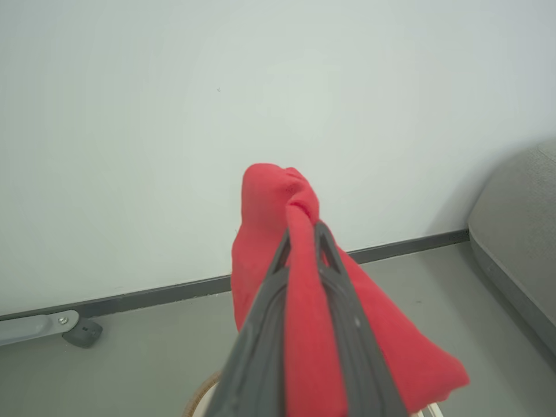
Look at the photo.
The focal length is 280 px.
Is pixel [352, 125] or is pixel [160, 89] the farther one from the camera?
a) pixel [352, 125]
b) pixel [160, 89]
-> a
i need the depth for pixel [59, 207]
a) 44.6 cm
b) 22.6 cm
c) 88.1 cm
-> a
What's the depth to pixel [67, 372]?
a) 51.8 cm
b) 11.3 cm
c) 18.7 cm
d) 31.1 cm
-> a
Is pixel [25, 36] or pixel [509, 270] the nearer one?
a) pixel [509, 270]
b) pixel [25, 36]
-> b
